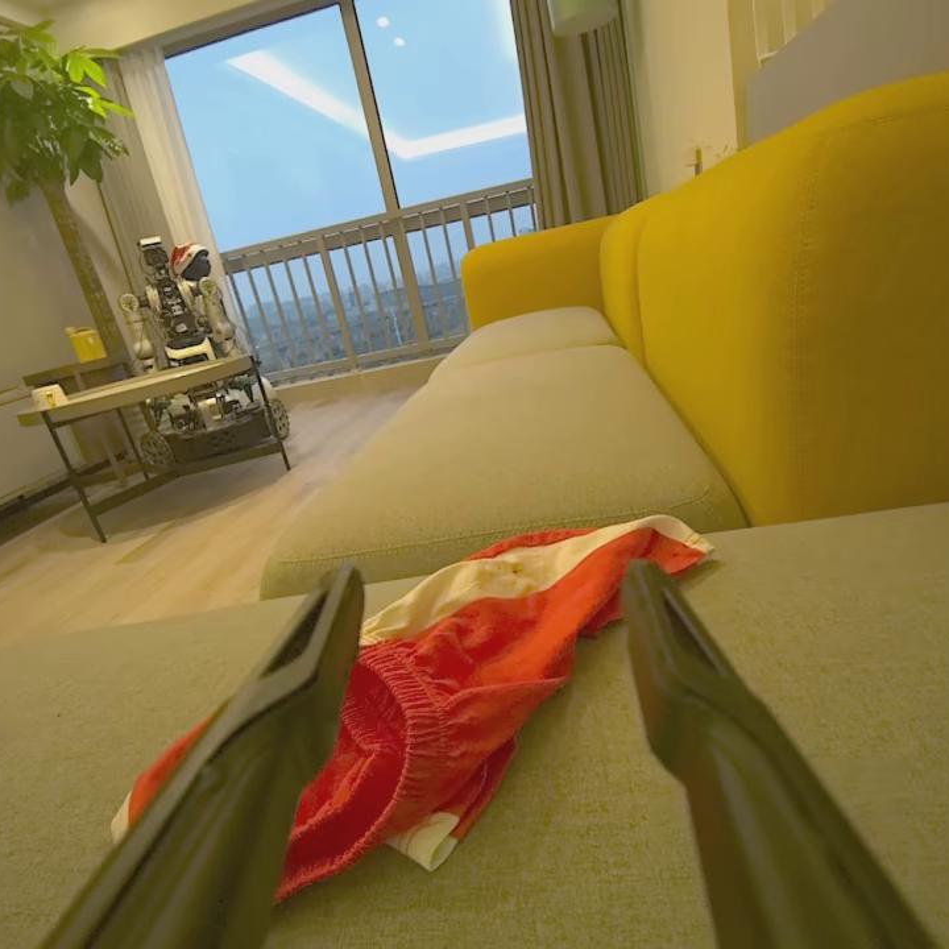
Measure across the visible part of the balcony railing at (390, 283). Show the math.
True span ≈ 70.0 cm
Opposite edges: (375, 215), (407, 354)
Span in pixels = √((407 − 375)² + (354 − 215)²) = 143 px
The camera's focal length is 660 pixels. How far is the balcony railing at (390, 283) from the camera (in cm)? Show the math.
Depth = focal length × true span ÷ span in pixels = 660 × 70.0 ÷ 143 = 323.1 cm
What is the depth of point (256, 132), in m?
3.122
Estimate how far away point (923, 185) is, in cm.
46.1
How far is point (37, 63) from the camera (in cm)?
224.7
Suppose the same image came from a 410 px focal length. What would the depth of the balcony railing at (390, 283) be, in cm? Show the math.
Depth = focal length × true span ÷ span in pixels = 410 × 70.0 ÷ 143 = 200.7 cm
